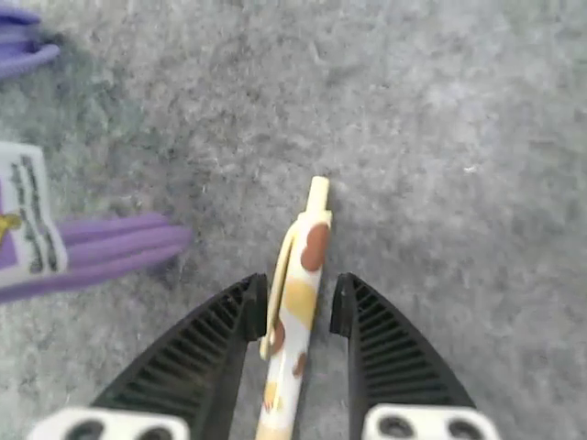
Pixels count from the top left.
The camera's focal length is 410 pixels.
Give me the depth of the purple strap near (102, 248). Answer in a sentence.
The range from the camera to the purple strap near (102, 248) is 12.0 cm.

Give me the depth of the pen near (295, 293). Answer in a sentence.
The range from the camera to the pen near (295, 293) is 12.8 cm.

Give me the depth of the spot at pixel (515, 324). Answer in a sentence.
The range from the camera to the spot at pixel (515, 324) is 12.2 cm.

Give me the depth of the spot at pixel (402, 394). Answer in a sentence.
The range from the camera to the spot at pixel (402, 394) is 8.0 cm.

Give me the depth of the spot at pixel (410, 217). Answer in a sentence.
The range from the camera to the spot at pixel (410, 217) is 13.1 cm.

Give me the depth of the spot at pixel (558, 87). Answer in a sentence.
The range from the camera to the spot at pixel (558, 87) is 12.5 cm.

